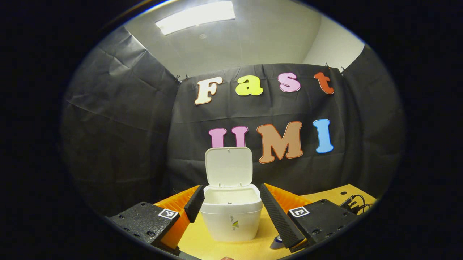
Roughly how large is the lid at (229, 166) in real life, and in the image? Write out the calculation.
True size ≈ 18.9 cm
Edges: (205, 168), (252, 166)
Apparent size = √((252 - 205)² + (168 - 166)²) = 47 px
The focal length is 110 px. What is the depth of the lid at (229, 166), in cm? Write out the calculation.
Distance = focal length · true size / apparent size = 110 · 18.9 / 47 = 44.2 cm
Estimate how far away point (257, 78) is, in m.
0.87
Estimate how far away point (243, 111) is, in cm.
85.7
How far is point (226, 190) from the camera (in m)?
0.42
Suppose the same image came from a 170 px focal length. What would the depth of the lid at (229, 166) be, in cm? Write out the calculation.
Distance = focal length · true size / apparent size = 170 · 18.9 / 47 = 68.4 cm
